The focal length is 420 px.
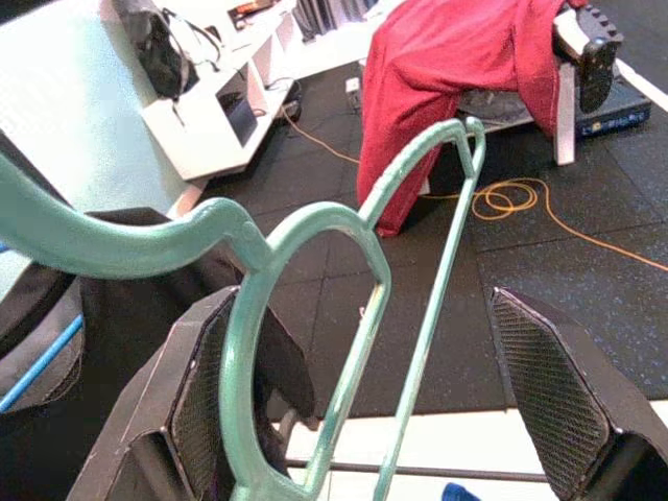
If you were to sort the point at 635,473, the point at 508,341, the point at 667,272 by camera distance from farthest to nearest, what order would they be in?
the point at 667,272, the point at 508,341, the point at 635,473

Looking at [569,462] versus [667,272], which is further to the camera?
[667,272]

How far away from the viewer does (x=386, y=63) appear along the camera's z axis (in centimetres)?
112.2

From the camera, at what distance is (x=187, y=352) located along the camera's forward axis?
78mm

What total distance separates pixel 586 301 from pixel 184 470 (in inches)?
41.14

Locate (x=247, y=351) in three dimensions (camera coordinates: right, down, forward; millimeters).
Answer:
(-19, 24, 92)

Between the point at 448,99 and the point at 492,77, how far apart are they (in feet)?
0.358

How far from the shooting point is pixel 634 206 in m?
1.093

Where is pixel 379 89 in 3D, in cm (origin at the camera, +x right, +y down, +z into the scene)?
(12.3, -41.6, 116.5)

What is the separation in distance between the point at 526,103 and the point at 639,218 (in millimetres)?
411

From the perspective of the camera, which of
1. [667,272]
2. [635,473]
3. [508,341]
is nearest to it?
[635,473]

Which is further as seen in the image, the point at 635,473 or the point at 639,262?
the point at 639,262

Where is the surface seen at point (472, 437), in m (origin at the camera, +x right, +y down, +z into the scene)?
(0.264, 0.380, 0.805)

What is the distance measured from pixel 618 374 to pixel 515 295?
32 millimetres

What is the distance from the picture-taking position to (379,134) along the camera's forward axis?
1.154 meters

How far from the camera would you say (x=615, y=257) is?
0.993 meters

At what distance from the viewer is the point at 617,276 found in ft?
3.125

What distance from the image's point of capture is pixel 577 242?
106.2cm

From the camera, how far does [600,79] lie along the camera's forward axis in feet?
2.985

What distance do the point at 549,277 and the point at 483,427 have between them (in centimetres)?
40.8

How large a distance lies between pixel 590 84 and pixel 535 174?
437 mm

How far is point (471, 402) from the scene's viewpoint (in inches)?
33.60

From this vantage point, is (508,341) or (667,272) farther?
(667,272)
